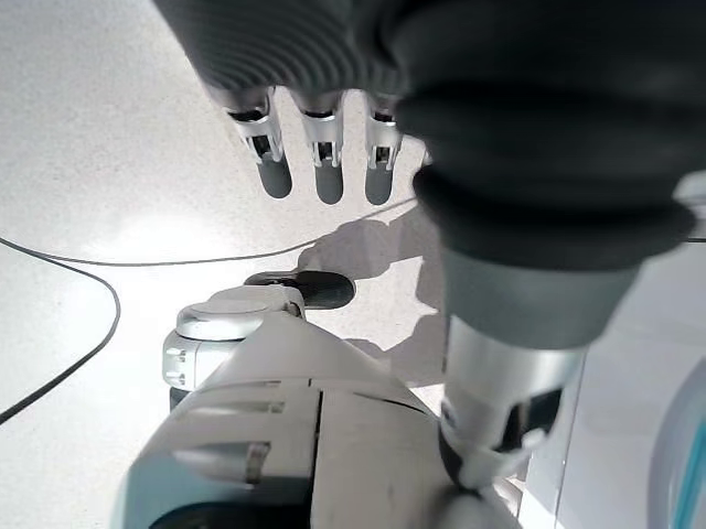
### The spot at [93, 314] nearer to the lens than the spot at [676, 310]? True or false?
false

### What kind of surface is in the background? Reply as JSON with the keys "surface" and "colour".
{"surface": "smooth, floor-like surface", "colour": "off-white or light grey"}

### the spot at [32, 130] further than 30 cm from cam
True or false?
true

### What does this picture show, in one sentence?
It shows a robotic hand with silver, grey-tipped fingers above pale robot parts and a light surface with dark cables on it.

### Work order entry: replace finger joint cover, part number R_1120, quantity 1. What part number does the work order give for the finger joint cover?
R_1120

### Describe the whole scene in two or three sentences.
The view looks down past a dark, ribbed sleeve and several silver robotic fingers with grey tips. Below them are pale, jointed robot parts, including one with a dark rounded foot-like end. Thin dark cables and shadows cross the light surface, and part of a pale object with a blue-green area shows at the right edge.

